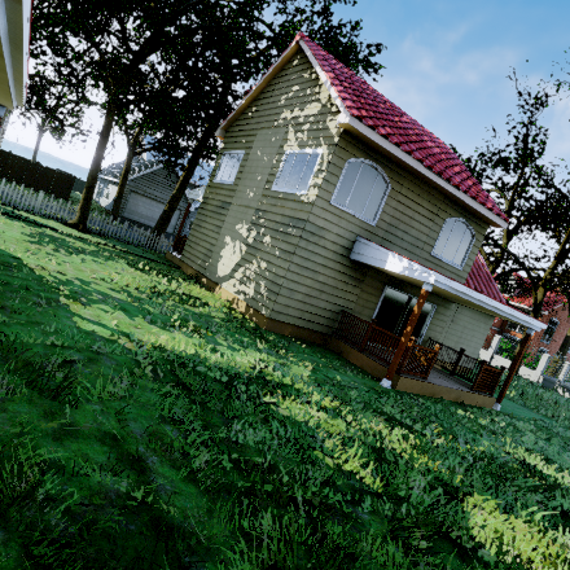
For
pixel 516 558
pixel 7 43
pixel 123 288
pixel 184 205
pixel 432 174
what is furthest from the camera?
pixel 184 205

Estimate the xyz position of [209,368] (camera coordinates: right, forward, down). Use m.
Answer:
(-1.27, 6.78, 1.37)

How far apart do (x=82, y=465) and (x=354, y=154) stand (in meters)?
10.9

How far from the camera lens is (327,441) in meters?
5.79

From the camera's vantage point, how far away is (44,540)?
2.51 metres

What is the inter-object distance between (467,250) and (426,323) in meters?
3.11

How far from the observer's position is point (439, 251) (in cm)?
1545

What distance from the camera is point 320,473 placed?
16.2 feet

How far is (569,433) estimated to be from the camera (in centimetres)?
1459

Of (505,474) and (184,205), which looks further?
(184,205)

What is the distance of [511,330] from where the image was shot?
4480 cm

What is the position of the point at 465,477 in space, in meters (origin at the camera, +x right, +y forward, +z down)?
(2.60, 6.36, 2.80)

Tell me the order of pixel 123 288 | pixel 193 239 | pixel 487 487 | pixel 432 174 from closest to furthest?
1. pixel 487 487
2. pixel 123 288
3. pixel 432 174
4. pixel 193 239

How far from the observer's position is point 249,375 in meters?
7.44

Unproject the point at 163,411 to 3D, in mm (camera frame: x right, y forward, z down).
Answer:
(-1427, 4747, 1470)

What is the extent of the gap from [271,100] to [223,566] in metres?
15.4

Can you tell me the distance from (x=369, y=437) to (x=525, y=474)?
127 inches

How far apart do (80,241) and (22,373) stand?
38.9 feet

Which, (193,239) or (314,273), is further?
(193,239)

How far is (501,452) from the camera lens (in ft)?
28.6

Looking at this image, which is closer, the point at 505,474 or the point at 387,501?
the point at 387,501

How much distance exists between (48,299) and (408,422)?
7179 millimetres

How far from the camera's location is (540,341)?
44.1m
